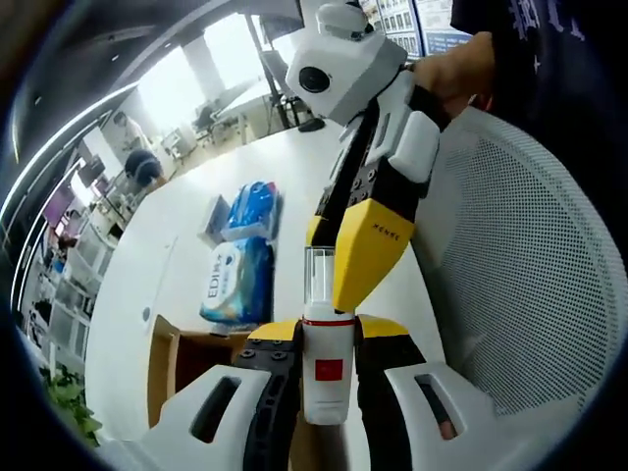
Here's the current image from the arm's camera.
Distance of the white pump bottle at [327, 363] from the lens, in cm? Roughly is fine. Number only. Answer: 10
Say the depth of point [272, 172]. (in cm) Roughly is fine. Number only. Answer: 56
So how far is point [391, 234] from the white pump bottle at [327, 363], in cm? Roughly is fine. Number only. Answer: 8
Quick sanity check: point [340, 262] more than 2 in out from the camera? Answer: Yes
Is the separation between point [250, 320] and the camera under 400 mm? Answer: Yes
